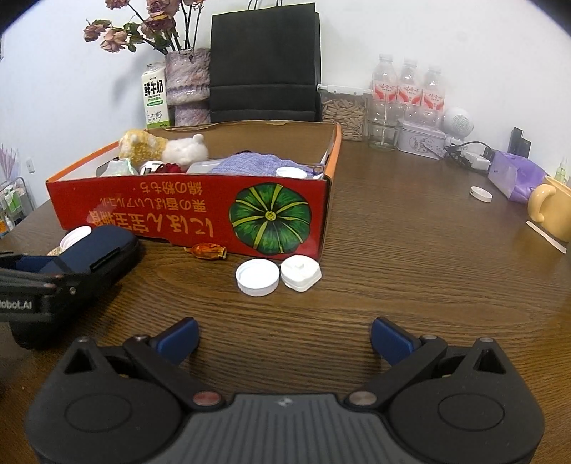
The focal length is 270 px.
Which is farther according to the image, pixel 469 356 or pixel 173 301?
pixel 173 301

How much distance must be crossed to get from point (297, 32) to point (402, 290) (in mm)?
555

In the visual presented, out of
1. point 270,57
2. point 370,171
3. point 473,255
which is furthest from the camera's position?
point 270,57

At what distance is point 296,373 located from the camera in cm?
13.8

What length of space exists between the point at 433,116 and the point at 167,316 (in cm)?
67.2

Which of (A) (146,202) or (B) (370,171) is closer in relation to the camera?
(A) (146,202)

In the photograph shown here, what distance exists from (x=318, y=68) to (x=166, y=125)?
1.440ft

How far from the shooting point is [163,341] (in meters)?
0.095

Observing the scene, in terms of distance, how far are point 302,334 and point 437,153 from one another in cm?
53.4

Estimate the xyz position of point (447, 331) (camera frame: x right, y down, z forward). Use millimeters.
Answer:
(112, 51, 155)

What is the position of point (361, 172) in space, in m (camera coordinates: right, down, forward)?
(0.115, -0.131, 0.382)

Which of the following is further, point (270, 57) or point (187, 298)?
point (270, 57)

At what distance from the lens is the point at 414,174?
0.393 meters

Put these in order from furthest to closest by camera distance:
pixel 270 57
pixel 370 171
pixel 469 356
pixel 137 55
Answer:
pixel 137 55, pixel 270 57, pixel 370 171, pixel 469 356

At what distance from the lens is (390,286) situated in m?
0.191

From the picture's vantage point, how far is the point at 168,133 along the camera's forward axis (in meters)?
0.387

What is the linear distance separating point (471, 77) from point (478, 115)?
0.356 ft

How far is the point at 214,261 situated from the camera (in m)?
0.212

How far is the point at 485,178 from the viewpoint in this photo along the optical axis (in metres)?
0.425

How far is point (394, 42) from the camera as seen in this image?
45.2 centimetres

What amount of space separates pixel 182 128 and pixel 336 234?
32.2 cm

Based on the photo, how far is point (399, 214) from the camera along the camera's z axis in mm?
280

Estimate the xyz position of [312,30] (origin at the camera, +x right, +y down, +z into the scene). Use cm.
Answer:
(5.4, -47.4, 40.1)
